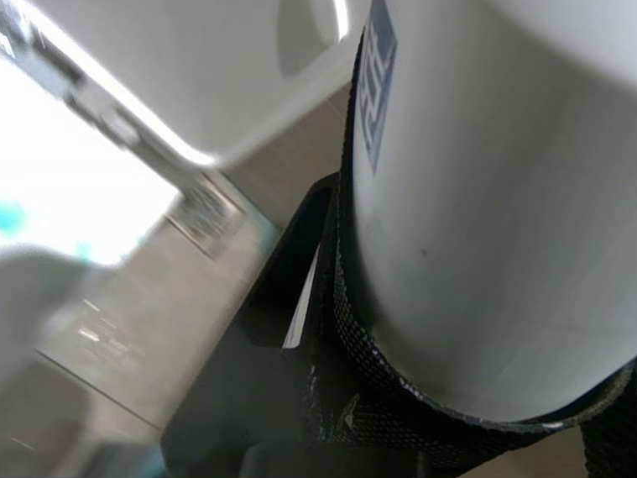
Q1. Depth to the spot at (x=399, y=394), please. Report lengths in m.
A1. Roughly 0.086 m.

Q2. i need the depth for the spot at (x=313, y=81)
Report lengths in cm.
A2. 28.5 cm or so.

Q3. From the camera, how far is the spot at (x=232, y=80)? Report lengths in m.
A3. I'd say 0.300 m.

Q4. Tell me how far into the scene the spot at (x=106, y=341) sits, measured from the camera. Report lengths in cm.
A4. Estimated at 31.7 cm.

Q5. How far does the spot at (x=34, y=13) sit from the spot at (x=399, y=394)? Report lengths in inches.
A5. I'd say 12.0 in.

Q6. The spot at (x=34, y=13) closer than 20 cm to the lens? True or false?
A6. False

